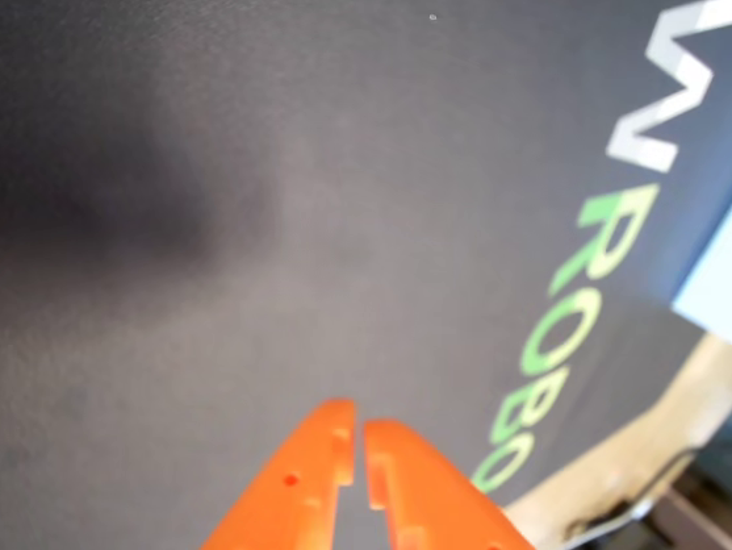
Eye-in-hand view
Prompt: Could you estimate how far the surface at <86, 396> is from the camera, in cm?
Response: The depth is 11.1 cm.

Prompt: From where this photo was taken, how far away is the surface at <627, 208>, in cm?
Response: 24.4 cm.

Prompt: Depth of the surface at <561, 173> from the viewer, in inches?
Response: The surface at <561, 173> sits about 7.6 in away.

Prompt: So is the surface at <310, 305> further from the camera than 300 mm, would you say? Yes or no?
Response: no

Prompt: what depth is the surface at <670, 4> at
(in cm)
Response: 17.9 cm, roughly.

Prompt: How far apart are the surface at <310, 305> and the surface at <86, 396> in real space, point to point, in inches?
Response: The distance is about 3.5 in.

